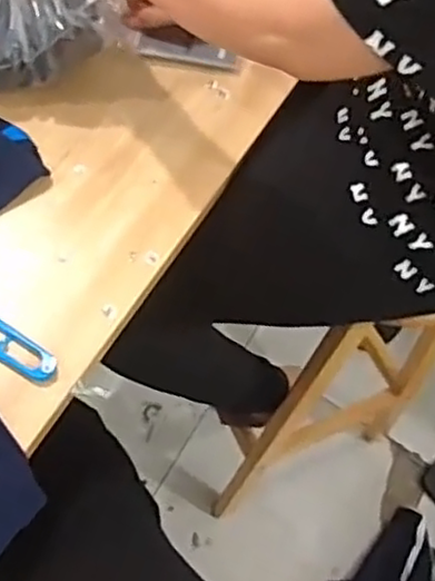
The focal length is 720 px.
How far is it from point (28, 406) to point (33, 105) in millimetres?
284

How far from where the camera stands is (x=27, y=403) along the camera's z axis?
0.532 metres

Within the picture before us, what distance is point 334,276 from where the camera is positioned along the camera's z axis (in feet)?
2.184

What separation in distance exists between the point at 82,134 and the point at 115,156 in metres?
0.038

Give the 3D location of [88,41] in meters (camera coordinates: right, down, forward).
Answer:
(-0.115, -0.222, 0.611)

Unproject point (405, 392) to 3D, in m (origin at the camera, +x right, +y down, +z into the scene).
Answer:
(0.279, 0.148, 1.144)

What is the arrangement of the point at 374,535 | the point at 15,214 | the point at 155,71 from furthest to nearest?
the point at 374,535, the point at 155,71, the point at 15,214

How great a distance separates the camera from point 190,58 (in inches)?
27.11

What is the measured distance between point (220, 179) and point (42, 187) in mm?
158

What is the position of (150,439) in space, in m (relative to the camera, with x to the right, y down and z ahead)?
(-0.124, 0.263, 1.317)

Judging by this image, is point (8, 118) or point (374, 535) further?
point (374, 535)

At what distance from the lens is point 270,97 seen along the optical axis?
692 millimetres

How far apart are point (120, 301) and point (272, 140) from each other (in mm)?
212

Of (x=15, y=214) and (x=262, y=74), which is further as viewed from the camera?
(x=262, y=74)

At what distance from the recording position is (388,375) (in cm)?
114.8

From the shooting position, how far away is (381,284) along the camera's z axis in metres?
0.652

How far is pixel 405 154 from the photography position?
605 mm

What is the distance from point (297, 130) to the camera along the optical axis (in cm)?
66.7

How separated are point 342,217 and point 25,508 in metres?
0.349

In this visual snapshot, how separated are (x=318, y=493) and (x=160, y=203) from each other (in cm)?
84.3

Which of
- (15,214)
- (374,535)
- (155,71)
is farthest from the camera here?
(374,535)

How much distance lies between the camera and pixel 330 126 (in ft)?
2.188
